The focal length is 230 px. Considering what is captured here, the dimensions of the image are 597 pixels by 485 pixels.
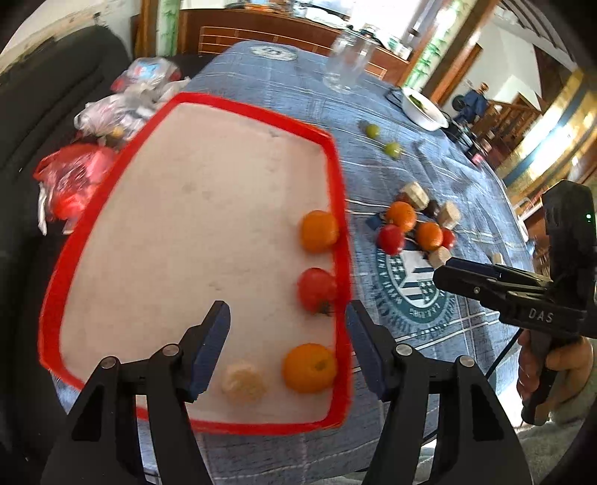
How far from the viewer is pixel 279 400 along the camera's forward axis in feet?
0.41

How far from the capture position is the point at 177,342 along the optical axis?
127mm

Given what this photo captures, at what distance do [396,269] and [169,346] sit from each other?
0.717ft

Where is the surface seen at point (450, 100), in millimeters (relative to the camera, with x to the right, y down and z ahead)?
(3542, -3106, 3272)

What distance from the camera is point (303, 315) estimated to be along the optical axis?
16.4cm

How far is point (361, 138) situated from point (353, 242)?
208 mm

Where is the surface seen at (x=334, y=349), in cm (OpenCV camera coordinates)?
(3.4, 7.4, 14.9)

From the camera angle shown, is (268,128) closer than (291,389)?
No

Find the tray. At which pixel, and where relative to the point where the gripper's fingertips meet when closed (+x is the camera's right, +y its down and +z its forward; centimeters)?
(336, 194), offset (4.8, -8.3, 8.5)

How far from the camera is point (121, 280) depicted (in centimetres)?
13.0

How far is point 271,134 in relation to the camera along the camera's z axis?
0.26 meters

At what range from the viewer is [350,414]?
0.446 feet

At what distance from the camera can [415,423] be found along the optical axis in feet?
0.13

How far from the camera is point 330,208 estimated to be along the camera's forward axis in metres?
0.22

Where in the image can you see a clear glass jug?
(347, 63)

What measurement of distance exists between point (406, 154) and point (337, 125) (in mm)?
135

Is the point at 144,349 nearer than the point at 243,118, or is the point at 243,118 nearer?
the point at 144,349

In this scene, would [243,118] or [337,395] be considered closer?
[337,395]

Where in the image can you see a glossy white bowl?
[425,112]

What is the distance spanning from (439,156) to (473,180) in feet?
0.49
